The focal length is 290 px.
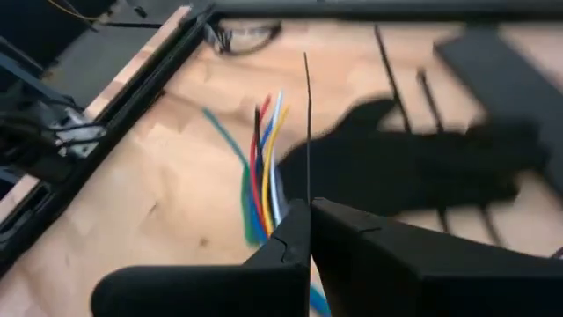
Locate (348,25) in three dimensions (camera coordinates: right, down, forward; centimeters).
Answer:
(8.6, -17.6, 36.8)

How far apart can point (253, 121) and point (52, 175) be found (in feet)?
1.02

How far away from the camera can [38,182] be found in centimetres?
44.2

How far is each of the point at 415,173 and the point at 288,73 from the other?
20.8 centimetres

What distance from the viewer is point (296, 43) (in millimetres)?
392

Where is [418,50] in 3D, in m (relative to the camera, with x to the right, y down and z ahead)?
(0.143, -0.116, 0.298)

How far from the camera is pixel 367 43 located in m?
0.34

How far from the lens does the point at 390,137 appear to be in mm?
257

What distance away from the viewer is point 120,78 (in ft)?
1.87

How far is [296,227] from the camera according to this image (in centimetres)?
7.7

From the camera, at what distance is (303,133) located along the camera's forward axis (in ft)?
0.99

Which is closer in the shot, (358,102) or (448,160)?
(448,160)

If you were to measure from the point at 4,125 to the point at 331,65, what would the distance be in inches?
16.22

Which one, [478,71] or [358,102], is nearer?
[478,71]

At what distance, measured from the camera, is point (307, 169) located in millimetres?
276

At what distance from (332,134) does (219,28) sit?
0.33m

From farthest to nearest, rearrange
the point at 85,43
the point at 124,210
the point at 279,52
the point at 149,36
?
the point at 85,43
the point at 149,36
the point at 279,52
the point at 124,210

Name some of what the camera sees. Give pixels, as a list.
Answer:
- cables (267, 165)
- thin black zip tie (310, 117)
